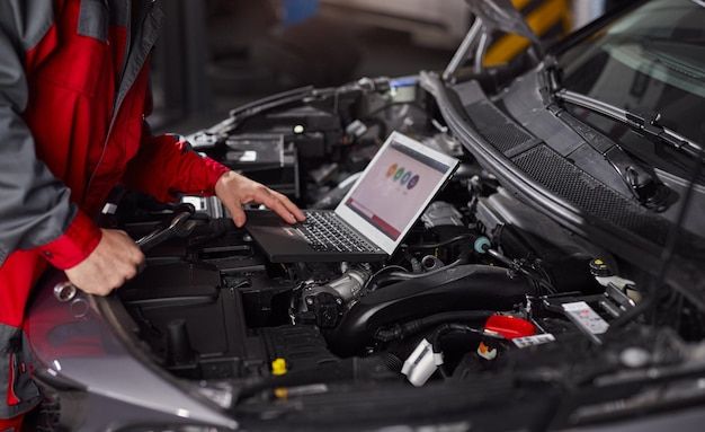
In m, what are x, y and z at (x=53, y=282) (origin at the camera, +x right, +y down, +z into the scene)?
(-0.67, 0.15, 1.80)

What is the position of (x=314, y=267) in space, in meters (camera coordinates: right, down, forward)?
(-0.10, 0.14, 2.11)

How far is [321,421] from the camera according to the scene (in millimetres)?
1301

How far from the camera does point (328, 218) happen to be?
2.33 meters

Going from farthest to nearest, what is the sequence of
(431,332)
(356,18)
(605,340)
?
1. (356,18)
2. (431,332)
3. (605,340)

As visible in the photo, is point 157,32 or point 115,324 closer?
point 115,324

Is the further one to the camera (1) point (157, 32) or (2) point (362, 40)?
(2) point (362, 40)

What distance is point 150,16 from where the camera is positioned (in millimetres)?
1955

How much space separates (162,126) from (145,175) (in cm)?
315

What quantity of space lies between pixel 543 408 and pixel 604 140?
102 centimetres

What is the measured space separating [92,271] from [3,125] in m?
0.34

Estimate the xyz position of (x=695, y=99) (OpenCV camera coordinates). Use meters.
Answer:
(0.91, -0.31, 2.14)

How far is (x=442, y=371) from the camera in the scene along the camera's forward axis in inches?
70.2

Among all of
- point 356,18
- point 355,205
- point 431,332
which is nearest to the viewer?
point 431,332

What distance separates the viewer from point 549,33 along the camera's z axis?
5.50 m

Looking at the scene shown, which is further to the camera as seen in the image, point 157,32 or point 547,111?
point 547,111

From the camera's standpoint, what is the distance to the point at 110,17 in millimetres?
1845

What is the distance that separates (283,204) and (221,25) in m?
3.90

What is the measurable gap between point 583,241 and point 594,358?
78cm

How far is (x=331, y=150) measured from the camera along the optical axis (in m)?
2.98

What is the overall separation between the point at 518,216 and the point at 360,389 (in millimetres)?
1015

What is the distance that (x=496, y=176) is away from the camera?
6.82ft

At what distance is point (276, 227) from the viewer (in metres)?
2.22
